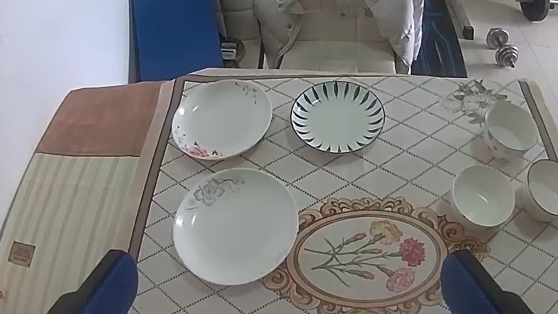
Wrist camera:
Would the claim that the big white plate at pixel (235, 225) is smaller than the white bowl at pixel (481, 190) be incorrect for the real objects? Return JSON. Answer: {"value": "yes"}
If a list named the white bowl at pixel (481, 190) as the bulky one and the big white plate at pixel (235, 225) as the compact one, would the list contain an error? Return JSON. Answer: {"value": "yes"}
